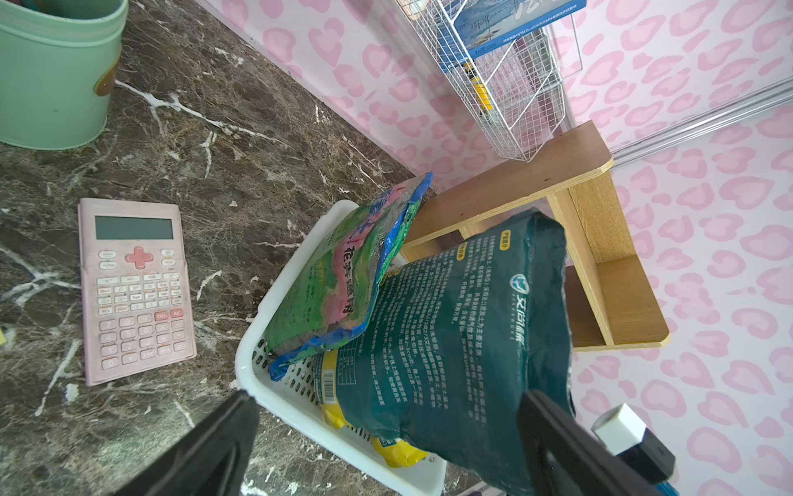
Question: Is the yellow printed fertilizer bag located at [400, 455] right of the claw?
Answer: Yep.

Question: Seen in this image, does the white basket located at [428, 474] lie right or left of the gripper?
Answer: right

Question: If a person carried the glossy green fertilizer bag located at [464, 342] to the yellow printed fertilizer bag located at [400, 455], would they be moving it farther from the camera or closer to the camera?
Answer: farther

